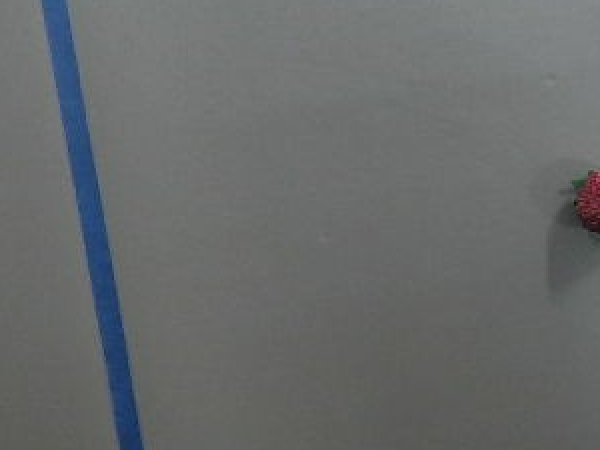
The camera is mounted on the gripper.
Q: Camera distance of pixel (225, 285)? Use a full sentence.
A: The range from the camera to pixel (225, 285) is 39.7 cm.
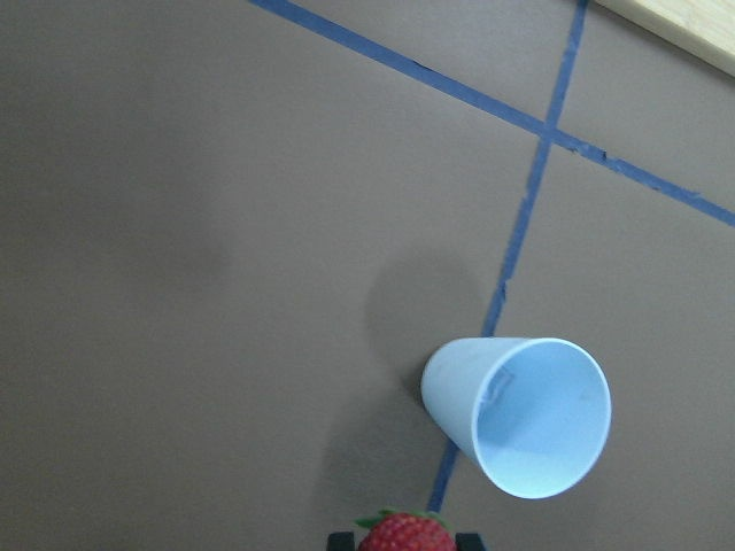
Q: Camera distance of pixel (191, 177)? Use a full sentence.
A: The range from the camera to pixel (191, 177) is 28.0 cm.
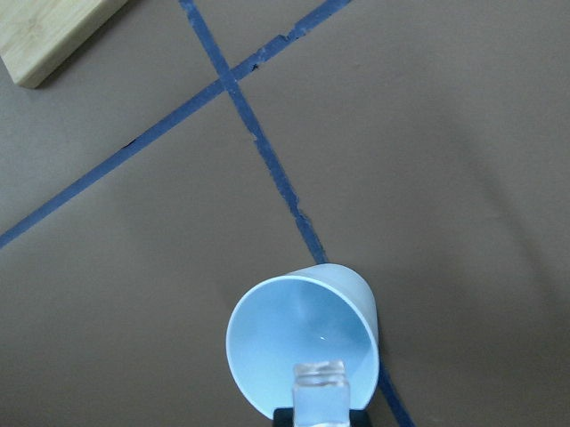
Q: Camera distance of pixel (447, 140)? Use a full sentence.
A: The range from the camera to pixel (447, 140) is 24.8 cm.
